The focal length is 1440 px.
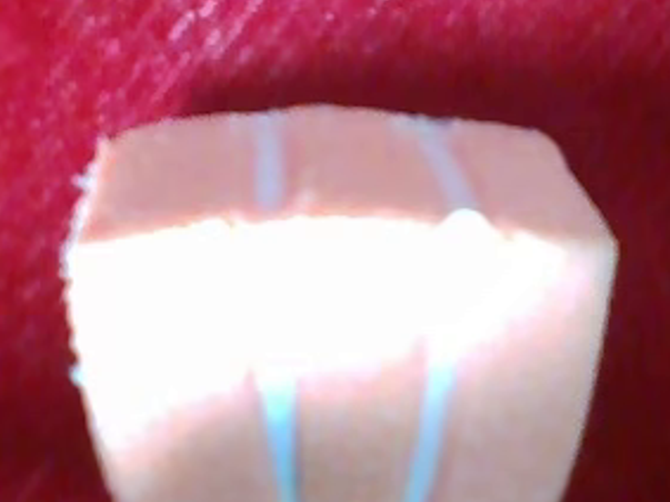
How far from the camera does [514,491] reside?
0.093 metres

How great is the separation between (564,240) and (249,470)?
0.024 meters

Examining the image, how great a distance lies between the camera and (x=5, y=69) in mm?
123

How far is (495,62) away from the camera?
0.123 m

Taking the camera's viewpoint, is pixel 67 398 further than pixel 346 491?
Yes

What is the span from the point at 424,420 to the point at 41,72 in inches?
2.06

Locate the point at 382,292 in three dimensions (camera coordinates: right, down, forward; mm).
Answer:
(3, 2, 86)

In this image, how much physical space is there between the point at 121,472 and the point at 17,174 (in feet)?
0.144

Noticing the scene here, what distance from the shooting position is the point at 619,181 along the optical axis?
126mm

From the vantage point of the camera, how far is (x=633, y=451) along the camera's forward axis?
0.133m

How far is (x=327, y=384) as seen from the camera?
8.8cm

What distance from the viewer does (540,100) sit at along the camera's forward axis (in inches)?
4.89

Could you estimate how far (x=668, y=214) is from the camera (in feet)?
0.416

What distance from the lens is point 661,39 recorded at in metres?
0.123

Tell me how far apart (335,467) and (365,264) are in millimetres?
14

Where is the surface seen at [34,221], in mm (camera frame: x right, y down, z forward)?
(-27, -3, 127)

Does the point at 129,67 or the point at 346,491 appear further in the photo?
the point at 129,67

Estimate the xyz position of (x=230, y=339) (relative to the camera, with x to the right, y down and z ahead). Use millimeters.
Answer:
(-6, 5, 86)

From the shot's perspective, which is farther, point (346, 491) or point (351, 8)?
point (351, 8)
